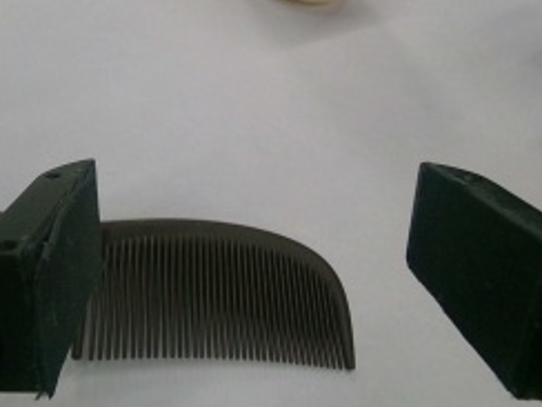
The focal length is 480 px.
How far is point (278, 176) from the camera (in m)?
0.22
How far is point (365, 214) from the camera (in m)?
0.23
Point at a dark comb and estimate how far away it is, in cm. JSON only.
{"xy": [218, 292], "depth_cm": 18.0}
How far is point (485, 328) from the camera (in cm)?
8.1
